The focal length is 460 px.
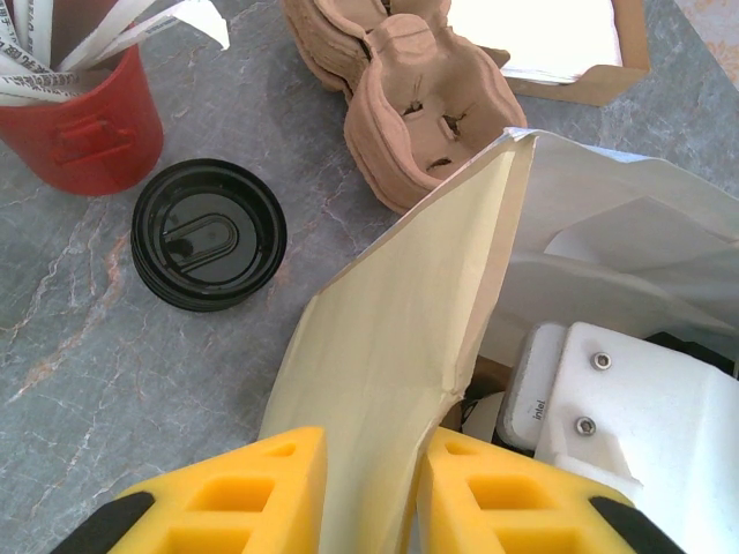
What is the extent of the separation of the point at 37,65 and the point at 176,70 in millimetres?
114

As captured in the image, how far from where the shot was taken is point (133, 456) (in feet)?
0.953

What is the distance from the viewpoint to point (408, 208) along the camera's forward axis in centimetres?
31.3

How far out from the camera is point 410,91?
31.7cm

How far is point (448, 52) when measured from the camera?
310 millimetres

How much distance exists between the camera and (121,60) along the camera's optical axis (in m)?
0.222

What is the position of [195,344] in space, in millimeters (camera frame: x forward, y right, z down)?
(313, -116, 46)

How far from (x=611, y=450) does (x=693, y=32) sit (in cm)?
60.3

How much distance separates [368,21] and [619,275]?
10.60 inches

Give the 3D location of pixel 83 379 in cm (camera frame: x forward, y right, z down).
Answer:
(29.1, -18.1, 6.5)

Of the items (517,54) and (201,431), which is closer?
(201,431)

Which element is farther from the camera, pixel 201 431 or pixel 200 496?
pixel 201 431

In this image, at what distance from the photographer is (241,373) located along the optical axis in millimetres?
318

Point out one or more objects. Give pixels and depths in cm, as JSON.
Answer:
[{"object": "red cup", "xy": [81, 121], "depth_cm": 22.3}]

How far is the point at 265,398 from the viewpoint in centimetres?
31.9

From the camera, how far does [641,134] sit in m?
0.468

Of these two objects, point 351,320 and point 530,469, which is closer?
point 530,469
